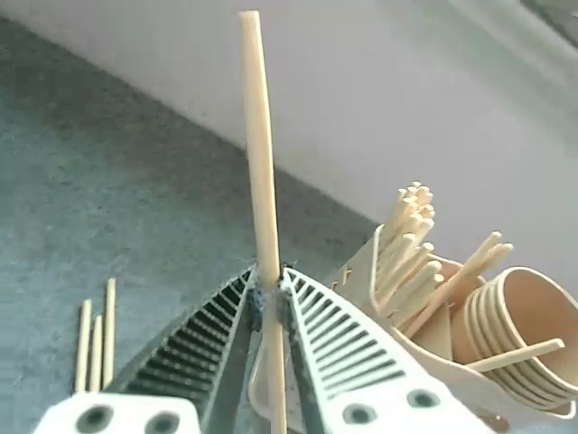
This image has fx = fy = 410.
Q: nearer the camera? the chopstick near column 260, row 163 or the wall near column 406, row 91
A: The chopstick is closest.
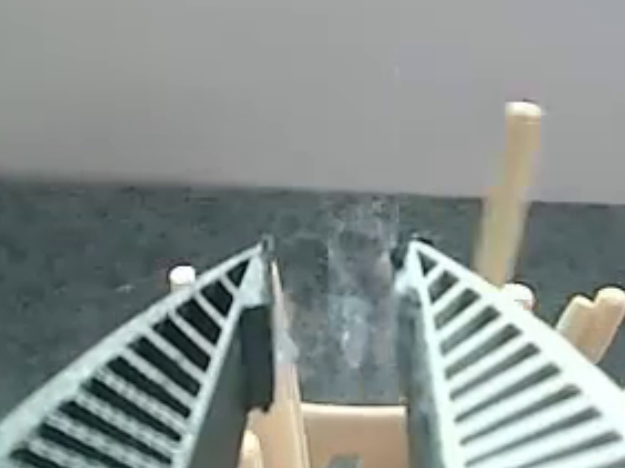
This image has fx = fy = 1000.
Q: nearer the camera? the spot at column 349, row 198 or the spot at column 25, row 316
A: The spot at column 25, row 316 is closest.
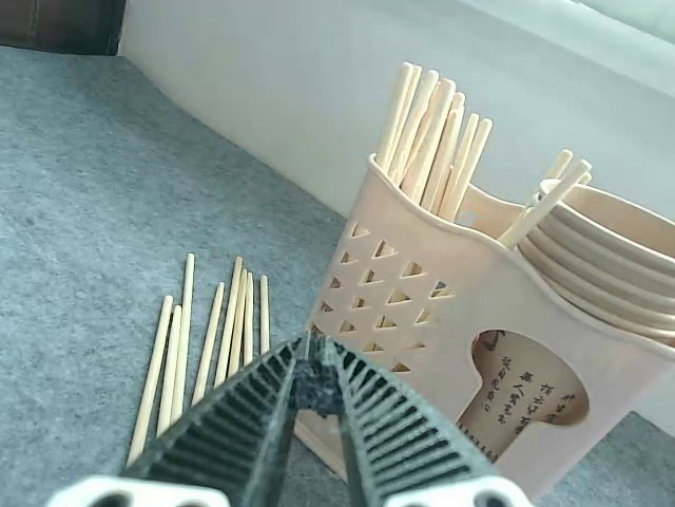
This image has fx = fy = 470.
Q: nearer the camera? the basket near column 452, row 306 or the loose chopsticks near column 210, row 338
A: The basket is closest.
